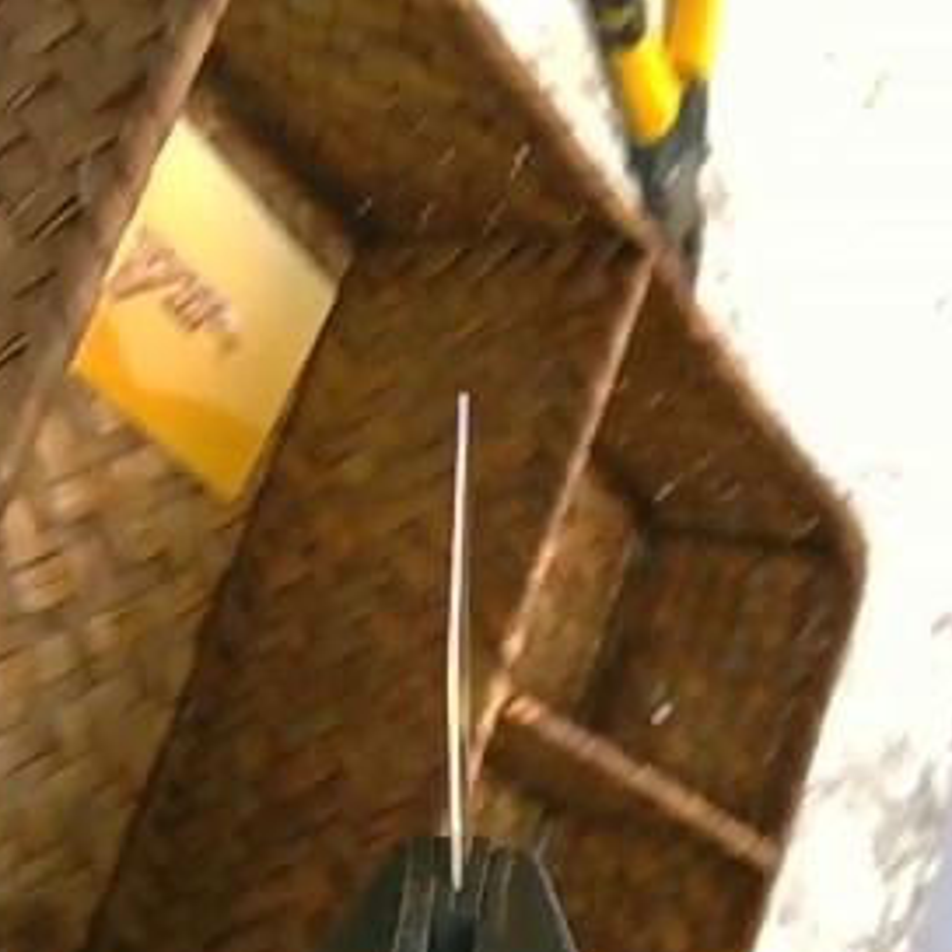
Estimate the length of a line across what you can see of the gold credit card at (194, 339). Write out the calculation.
Physical size ≈ 5.3 cm
Opposite edges: (151, 432), (260, 201)
Size in pixels = √((260 − 151)² + (432 − 201)²) = 255 px
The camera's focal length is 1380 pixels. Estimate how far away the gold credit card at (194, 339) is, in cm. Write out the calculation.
Depth = focal length × physical size ÷ size in pixels = 1380 × 5.3 ÷ 255 = 28.7 cm
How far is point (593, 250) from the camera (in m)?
0.26
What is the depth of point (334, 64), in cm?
24.5
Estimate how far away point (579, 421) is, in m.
0.25
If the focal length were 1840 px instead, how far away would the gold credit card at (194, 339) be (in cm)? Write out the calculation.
Depth = focal length × physical size ÷ size in pixels = 1840 × 5.3 ÷ 255 = 38.2 cm
